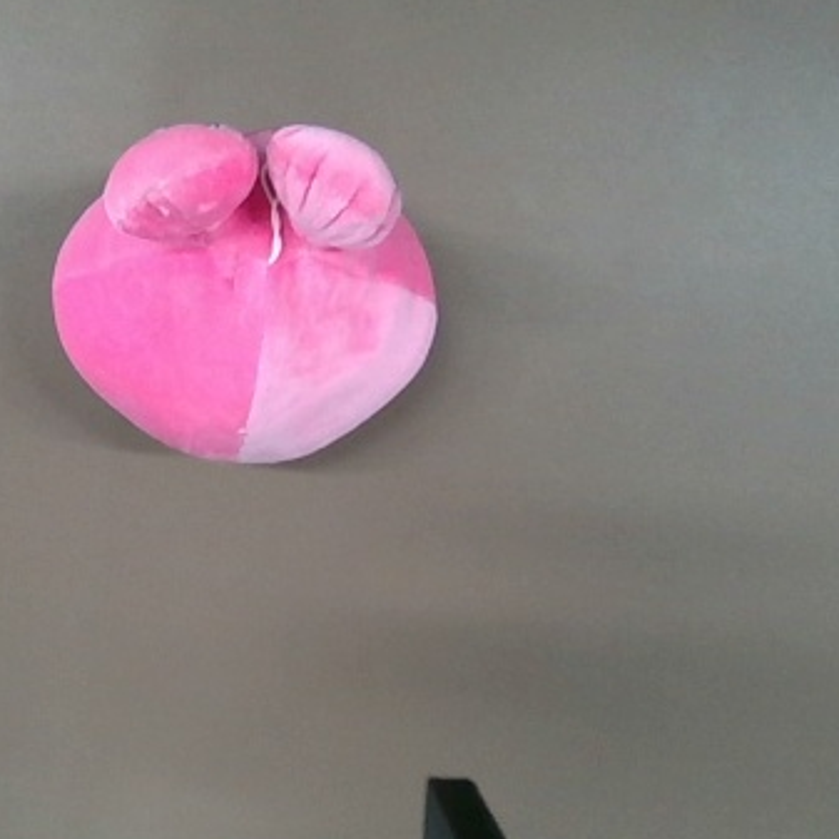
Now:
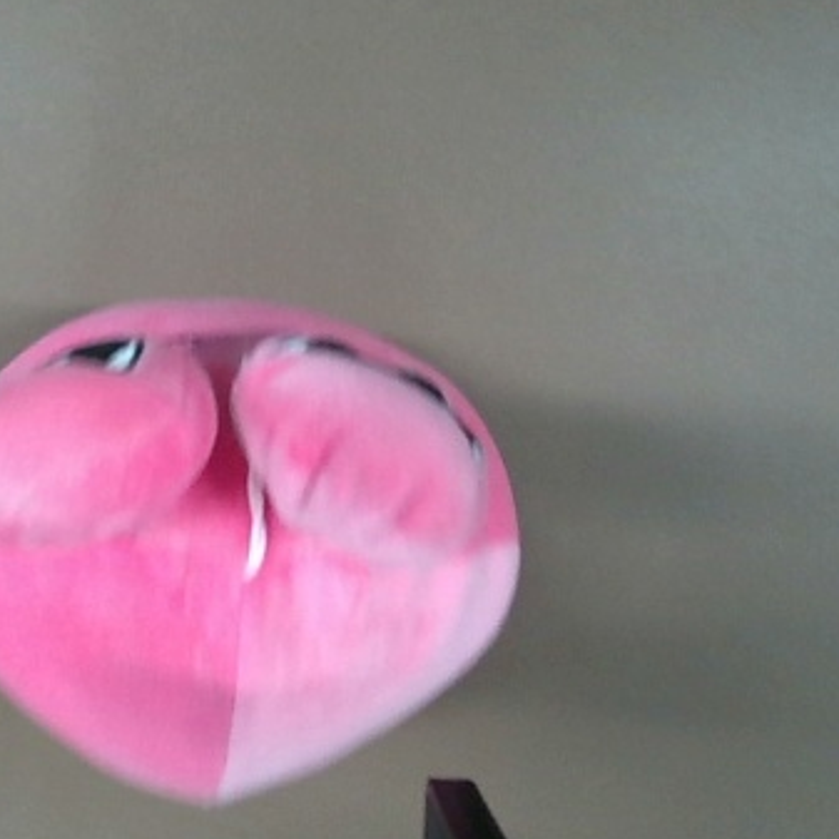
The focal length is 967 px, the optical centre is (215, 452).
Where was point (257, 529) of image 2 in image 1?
[276, 237]
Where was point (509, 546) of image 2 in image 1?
[429, 304]
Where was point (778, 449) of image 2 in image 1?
[613, 270]
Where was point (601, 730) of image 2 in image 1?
[499, 471]
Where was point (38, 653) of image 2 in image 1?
[140, 340]
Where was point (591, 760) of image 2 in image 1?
[492, 493]
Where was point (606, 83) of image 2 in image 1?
[496, 21]
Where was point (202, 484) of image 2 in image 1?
[247, 212]
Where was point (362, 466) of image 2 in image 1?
[334, 175]
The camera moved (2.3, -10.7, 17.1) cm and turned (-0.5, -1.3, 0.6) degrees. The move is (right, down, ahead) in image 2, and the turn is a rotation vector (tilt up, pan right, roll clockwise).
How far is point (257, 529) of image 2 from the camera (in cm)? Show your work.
Match in image 1: (276, 237)
Lens distortion: small
With the camera's turn undone = (276, 237) rotated by (0.5, 1.3, -0.6) degrees = (296, 227)
Shift in y = 227 - 529 = -302 px
Pixels from centre = 227 - 452 = -225 px
Depth = (focal length * move down - pixels from centre * move ahead) / shift = (967 * (-10.7) - (-225) * 17.1) / (-302) = (-10346.9 - (-3847.5)) / (-302) = -6499.4 / (-302) = 21.5 cm
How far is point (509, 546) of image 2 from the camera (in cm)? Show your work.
Match in image 1: (429, 304)
Lens distortion: small
With the camera's turn undone = (429, 304) rotated by (0.5, 1.3, -0.6) degrees = (451, 292)
Shift in y = 292 - 546 = -254 px
Pixels from centre = 292 - 452 = -160 px
Depth = (focal length * move down - pixels from centre * move ahead) / shift = (967 * (-10.7) - (-160) * 17.1) / (-254) = (-10346.9 - (-2736)) / (-254) = -7610.9 / (-254) = 30.0 cm
